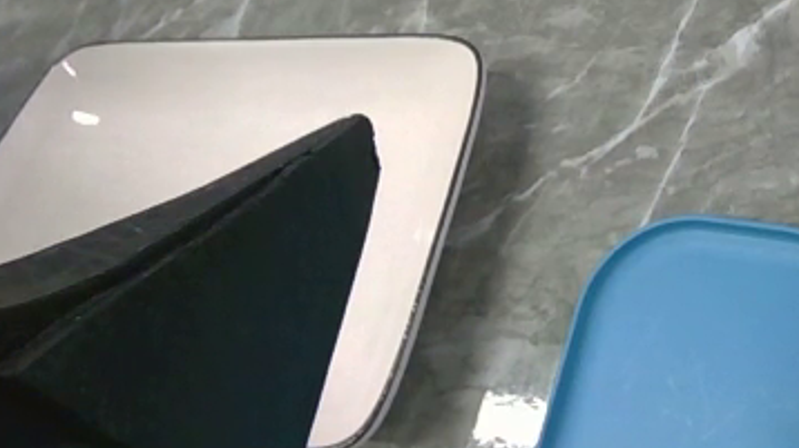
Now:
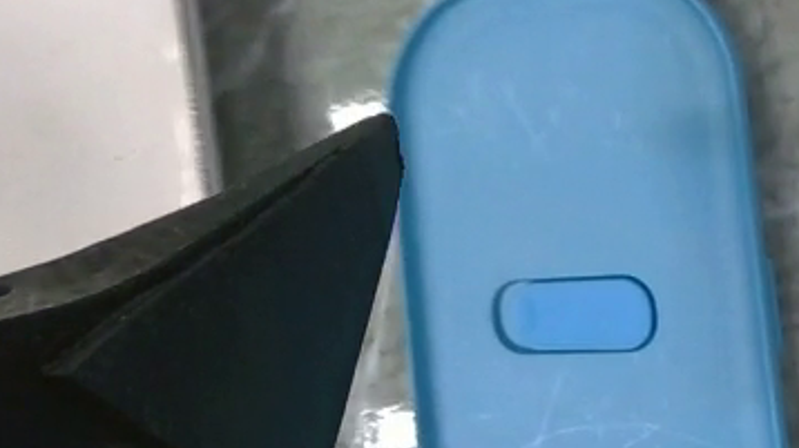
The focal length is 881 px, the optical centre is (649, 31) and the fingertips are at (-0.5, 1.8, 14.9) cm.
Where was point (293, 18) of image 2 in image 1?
[526, 208]
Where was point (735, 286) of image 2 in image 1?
out of view
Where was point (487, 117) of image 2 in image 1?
[658, 336]
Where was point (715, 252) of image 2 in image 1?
out of view
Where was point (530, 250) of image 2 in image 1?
out of view
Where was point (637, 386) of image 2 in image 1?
out of view
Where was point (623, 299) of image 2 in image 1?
out of view
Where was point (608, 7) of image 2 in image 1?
[794, 274]
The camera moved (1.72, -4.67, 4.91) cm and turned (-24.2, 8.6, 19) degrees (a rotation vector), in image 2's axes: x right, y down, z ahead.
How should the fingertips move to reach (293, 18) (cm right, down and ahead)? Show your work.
In image 1: (526, 208)
Lens distortion: small
With the camera's turn undone = (526, 208) rotated by (24.2, -8.6, -19) degrees = (393, -109)
Parallax in y = -109 - 18 = -127 px
Pixels from centre = -109 - 31 = -140 px
Depth = (focal length · move down - pixels from centre · move ahead) / parallax = (881 · (-4.67) - (-140) · 4.91) / (-127) = (-4114.27 - (-687.4)) / (-127) = -3426.87 / (-127) = 27.0 cm
Right of the camera = (x - centre x) · depth / focal length = (293 - 649) · 27.0 / 881 = -10.9 cm
Down from the camera = (y - centre y) · depth / focal length = (18 - 31) · 27.0 / 881 = -0.4 cm
From the fingertips = (right, down, depth) - fingertips = (-10.9, -0.4, 27.0) - (-0.5, 1.8, 14.9) = (-10.4, -2.2, 12.1) cm
Between the fingers? no
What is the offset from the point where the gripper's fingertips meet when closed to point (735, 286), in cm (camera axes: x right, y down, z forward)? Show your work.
In image 1: out of view, so can't triangulate
Depth by eye ≈ 22.0 cm
Right of the camera = (x - centre x) · depth / focal length = (735 - 649) · 22.0 / 881 = 2.1 cm
Down from the camera = (y - centre y) · depth / focal length = (286 - 31) · 22.0 / 881 = 6.4 cm
From the fingertips = (right, down, depth) - fingertips = (2.1, 6.4, 22.0) - (-0.5, 1.8, 14.9) = (2.6, 4.6, 7.1) cm
Between the fingers? no
